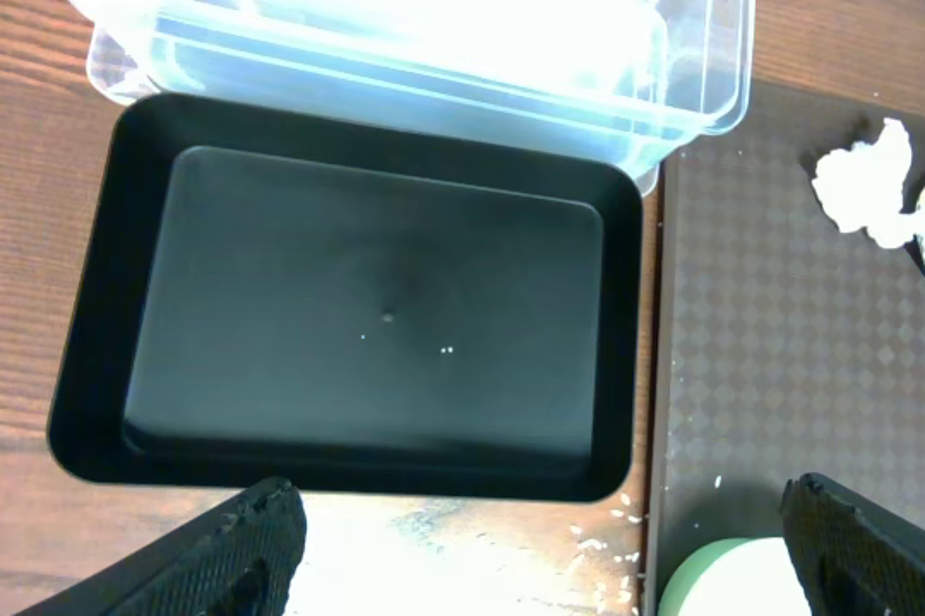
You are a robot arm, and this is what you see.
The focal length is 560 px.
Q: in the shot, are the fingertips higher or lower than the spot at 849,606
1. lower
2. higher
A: 2
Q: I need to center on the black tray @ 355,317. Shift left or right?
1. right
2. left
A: 2
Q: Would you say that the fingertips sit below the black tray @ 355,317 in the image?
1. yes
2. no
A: 1
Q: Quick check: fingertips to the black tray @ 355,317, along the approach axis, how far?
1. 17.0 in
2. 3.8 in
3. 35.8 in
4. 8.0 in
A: 4
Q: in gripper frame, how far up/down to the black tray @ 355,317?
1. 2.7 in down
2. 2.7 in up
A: 1
